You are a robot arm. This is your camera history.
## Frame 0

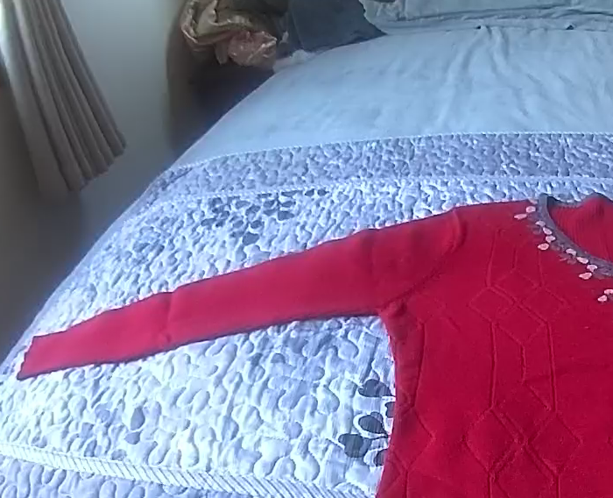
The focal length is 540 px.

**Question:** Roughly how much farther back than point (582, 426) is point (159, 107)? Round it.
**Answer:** about 152 centimetres

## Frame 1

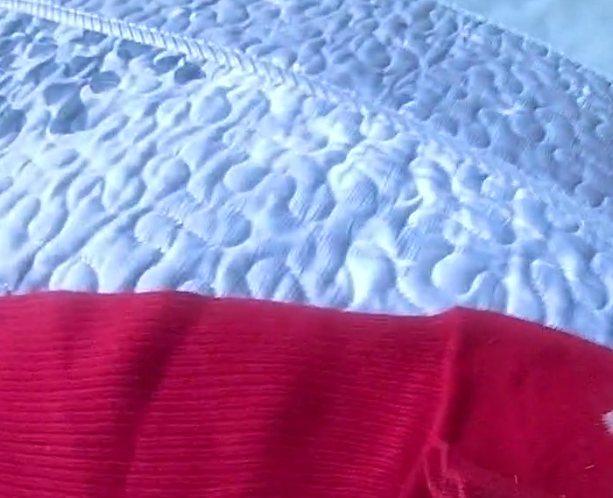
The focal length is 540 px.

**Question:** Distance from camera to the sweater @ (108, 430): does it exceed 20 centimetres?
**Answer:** nope

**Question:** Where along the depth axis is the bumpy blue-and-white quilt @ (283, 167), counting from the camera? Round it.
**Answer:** about 25 centimetres

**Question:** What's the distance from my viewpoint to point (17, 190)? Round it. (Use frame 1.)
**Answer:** about 24 centimetres

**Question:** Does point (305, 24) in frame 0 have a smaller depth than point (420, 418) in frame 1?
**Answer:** nope

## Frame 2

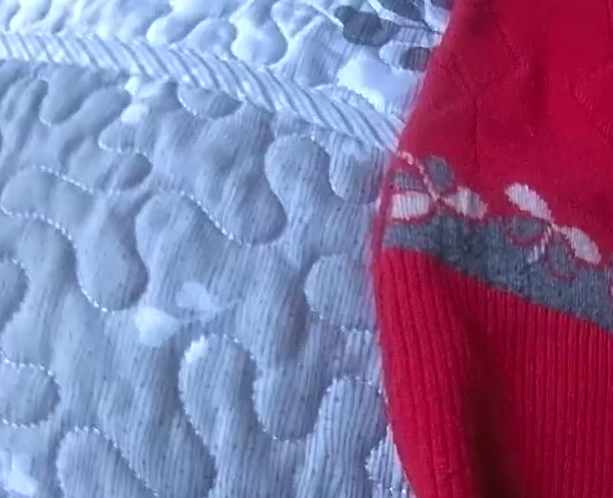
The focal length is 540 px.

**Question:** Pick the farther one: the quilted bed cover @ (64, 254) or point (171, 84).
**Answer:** point (171, 84)

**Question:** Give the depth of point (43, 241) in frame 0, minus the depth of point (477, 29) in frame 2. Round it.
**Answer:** 113 centimetres

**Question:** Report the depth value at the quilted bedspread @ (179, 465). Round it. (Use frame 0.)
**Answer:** about 40 centimetres

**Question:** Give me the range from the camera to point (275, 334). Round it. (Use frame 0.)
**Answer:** about 52 centimetres

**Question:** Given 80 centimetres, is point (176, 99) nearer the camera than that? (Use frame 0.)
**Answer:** nope

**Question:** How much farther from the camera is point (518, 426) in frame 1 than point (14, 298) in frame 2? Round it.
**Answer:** 4 centimetres

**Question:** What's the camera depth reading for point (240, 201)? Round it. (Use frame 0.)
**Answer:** about 80 centimetres

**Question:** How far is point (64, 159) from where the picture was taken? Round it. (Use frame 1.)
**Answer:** about 25 centimetres

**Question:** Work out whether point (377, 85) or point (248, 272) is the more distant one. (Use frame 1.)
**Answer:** point (377, 85)

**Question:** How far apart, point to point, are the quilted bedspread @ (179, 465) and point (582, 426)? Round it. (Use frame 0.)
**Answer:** about 31 centimetres

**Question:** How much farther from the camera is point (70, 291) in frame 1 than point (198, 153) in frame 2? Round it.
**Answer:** 4 centimetres

